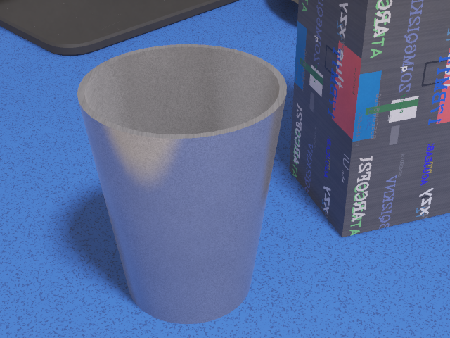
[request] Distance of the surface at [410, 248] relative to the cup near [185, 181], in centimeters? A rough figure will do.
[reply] 16
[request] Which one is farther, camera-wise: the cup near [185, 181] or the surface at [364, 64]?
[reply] surface at [364, 64]
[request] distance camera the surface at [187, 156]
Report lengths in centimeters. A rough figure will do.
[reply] 27
